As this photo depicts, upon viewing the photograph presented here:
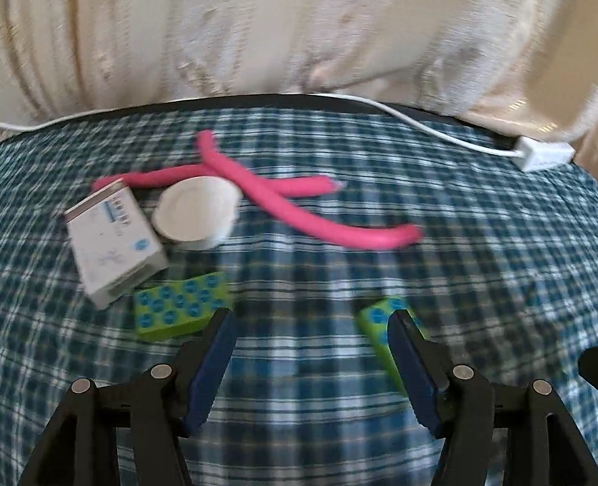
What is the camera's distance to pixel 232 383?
14.8 centimetres

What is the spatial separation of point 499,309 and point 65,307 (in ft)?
1.08

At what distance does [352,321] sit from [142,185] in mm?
207

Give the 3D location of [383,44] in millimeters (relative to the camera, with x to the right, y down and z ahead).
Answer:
(100, -240, 283)

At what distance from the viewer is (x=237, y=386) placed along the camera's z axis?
147mm

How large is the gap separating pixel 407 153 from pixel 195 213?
0.23 metres

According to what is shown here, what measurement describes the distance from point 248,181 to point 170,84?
10.00 inches

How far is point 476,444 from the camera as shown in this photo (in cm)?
4.5

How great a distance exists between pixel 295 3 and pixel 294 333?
34.6 centimetres

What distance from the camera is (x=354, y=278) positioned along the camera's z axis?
0.20 meters

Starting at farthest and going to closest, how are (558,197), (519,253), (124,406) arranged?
(558,197), (519,253), (124,406)

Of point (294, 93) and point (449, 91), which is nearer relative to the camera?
point (449, 91)

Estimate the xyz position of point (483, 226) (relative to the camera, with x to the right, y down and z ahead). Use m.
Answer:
(0.175, -0.015, 0.240)

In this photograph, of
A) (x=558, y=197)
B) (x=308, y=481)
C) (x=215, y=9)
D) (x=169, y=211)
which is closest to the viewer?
(x=308, y=481)

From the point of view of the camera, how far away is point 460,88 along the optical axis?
29.5 cm

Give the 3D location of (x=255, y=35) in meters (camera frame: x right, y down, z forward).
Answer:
(-0.057, -0.256, 0.294)

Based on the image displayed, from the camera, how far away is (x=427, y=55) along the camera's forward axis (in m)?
0.27

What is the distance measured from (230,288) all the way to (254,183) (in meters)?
0.08

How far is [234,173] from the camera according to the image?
0.731ft

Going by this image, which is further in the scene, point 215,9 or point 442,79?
point 442,79

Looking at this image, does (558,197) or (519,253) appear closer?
(519,253)

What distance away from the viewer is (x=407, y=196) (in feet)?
0.84

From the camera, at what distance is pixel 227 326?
0.348 ft
